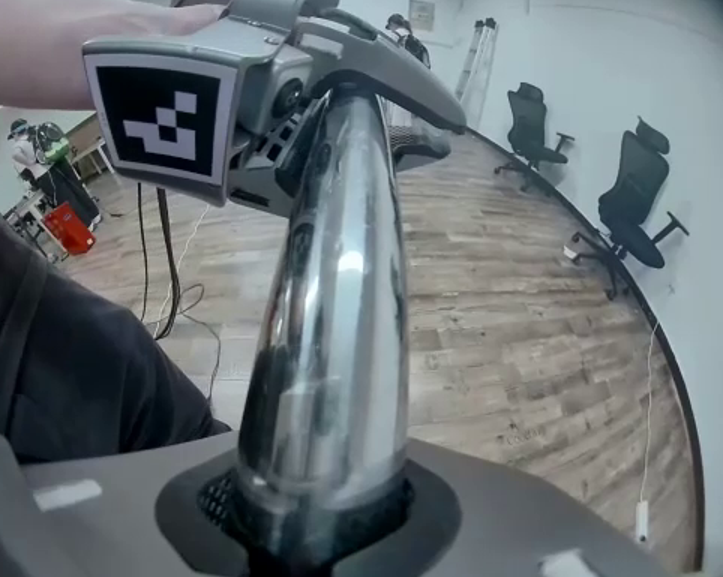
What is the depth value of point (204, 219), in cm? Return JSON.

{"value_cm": 149.2}

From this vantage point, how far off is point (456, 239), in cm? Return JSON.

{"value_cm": 147.3}

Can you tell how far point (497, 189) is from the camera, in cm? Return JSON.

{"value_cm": 209.3}

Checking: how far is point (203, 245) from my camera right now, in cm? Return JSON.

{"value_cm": 129.4}

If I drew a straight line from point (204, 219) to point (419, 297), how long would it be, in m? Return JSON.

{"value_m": 1.646}

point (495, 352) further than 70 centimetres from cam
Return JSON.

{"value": true}

